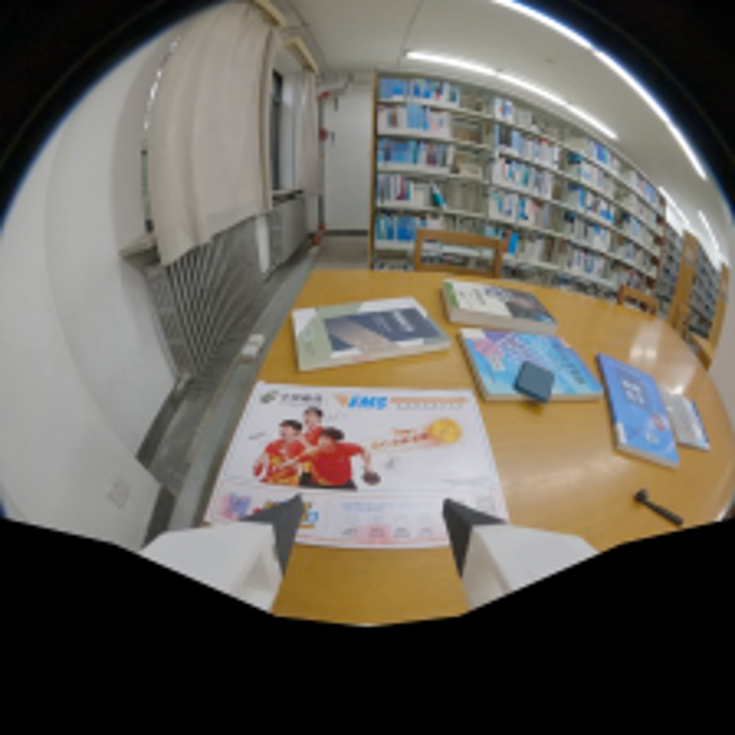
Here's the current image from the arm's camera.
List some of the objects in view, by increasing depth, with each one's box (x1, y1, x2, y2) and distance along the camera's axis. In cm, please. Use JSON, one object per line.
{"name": "dark blue square box", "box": [515, 361, 555, 404], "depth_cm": 39.7}
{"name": "blue book", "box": [459, 328, 604, 400], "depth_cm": 45.4}
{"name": "blue book", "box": [322, 308, 446, 358], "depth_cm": 52.4}
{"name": "wooden chair", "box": [413, 230, 512, 279], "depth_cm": 110.3}
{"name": "white radiator", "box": [269, 194, 308, 266], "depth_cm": 292.4}

